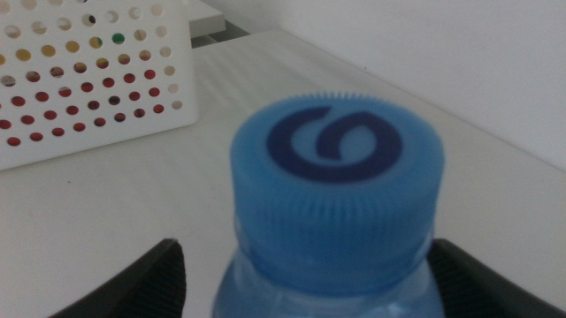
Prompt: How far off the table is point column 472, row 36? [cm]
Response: 6.3

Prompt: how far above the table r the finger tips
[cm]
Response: 9.5

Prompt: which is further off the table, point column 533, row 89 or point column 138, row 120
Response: point column 533, row 89

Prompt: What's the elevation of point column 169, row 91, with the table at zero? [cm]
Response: 3.7

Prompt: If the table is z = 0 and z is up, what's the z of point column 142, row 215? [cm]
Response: 0.0

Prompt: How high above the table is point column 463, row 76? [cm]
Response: 3.0

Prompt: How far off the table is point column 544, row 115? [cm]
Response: 2.4

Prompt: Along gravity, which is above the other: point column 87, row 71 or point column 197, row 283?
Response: point column 87, row 71

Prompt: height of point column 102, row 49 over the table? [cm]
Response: 8.5

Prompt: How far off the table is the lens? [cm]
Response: 19.1

